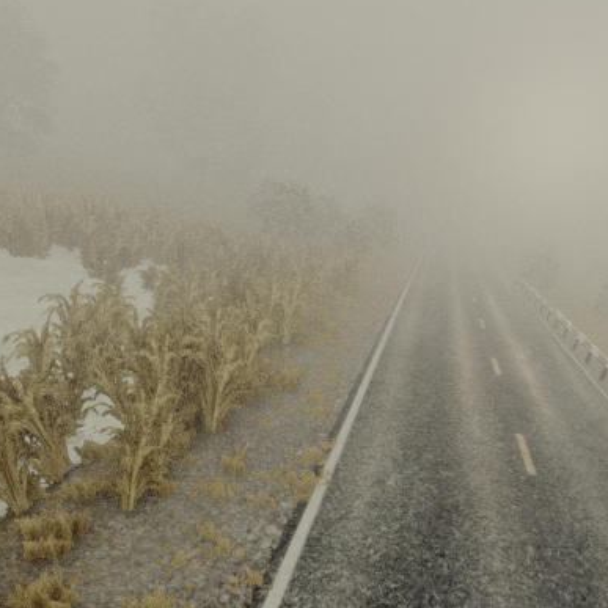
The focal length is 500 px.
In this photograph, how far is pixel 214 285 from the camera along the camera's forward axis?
16961mm

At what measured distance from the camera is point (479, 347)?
54.8 ft

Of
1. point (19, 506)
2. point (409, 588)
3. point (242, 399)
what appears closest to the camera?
point (409, 588)

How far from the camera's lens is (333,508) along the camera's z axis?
7.04 metres

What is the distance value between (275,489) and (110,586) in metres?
2.69

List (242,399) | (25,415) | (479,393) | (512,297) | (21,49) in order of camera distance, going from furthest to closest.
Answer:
(21,49)
(512,297)
(479,393)
(242,399)
(25,415)

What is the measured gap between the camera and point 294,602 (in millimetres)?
5307

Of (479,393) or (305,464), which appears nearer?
(305,464)

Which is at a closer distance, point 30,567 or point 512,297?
point 30,567

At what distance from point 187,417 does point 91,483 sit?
6.90 feet

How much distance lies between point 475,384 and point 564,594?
24.8 ft

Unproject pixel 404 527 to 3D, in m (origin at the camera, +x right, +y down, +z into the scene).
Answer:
(1.43, 3.19, 6.74)

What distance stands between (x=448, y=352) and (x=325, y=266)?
8.42 metres

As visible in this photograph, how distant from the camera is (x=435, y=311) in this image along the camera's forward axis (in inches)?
836

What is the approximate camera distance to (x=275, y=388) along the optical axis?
36.8 ft

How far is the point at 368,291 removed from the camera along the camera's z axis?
78.4 feet

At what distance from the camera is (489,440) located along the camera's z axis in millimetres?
9775

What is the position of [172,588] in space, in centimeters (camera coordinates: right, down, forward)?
(-145, 318, 553)

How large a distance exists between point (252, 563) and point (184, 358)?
4.01 m

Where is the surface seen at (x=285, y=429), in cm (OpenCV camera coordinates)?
(-33, 241, 947)
